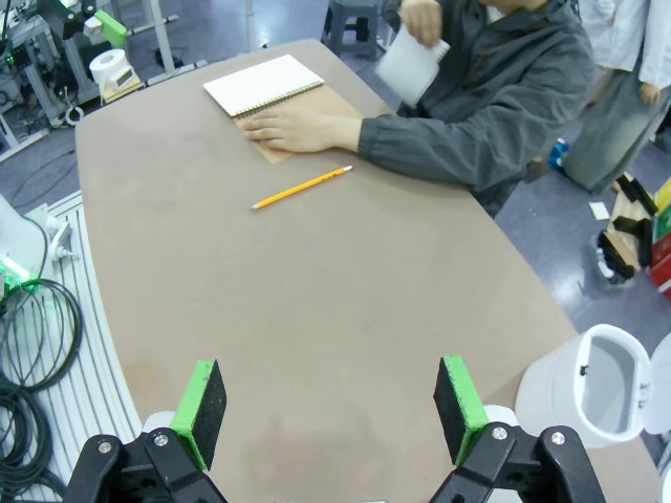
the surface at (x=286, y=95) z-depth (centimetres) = 69.3
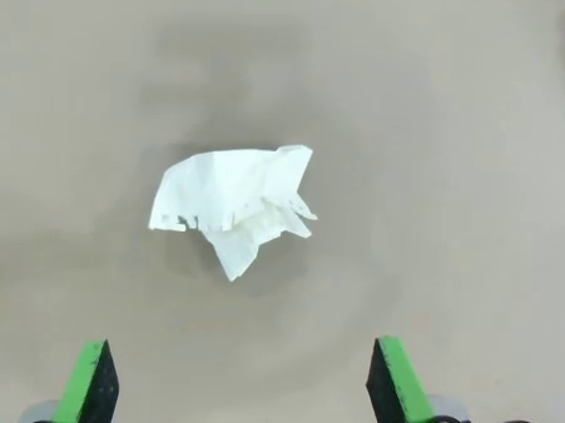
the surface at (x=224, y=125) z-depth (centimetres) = 24.6
